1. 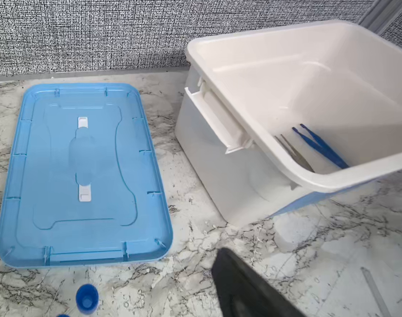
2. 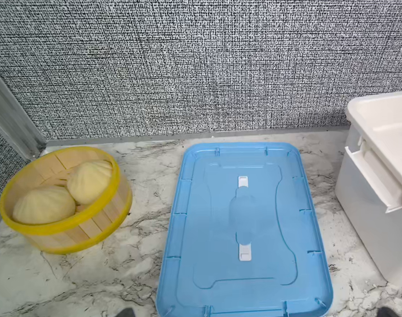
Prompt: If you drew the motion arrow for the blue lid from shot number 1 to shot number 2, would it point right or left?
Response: Right.

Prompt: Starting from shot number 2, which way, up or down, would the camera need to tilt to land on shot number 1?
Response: Down.

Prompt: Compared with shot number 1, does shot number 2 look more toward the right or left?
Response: Left.

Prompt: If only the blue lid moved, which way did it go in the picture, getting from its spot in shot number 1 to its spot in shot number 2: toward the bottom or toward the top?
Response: Toward the bottom.

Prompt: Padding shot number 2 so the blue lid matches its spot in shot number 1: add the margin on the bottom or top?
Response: Bottom.

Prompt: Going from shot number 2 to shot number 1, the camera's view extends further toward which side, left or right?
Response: Right.

